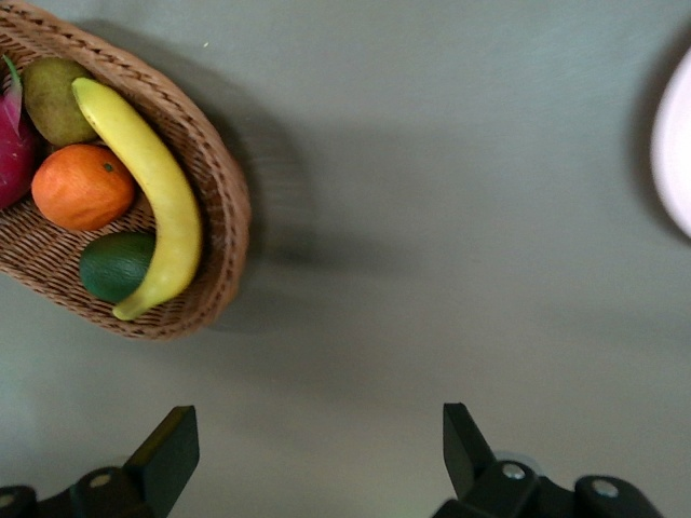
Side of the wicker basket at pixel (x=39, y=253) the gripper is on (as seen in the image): right
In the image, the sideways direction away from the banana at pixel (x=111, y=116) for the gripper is right.
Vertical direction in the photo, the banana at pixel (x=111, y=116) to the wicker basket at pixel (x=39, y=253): down.
